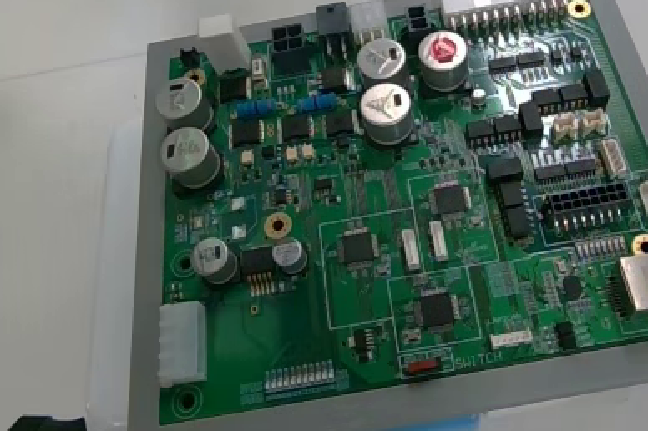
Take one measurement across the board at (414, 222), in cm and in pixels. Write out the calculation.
Physical size ≈ 13.1 cm
Edges: (380, 20), (441, 377)
Size in the image = √((441 − 380)² + (377 − 20)²) = 362 px
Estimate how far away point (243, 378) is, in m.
0.201
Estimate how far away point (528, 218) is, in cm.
21.6
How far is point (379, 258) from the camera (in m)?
0.215
